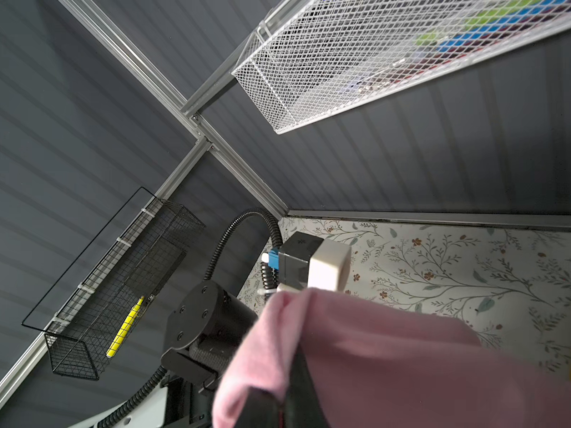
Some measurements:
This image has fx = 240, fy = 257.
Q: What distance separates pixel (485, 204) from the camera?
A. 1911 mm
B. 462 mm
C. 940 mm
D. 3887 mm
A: B.
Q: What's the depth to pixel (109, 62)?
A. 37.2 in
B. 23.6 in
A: B.
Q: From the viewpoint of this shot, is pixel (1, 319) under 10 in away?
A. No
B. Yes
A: A.
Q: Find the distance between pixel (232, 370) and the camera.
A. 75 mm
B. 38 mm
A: A.
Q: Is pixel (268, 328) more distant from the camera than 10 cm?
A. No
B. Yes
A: A.
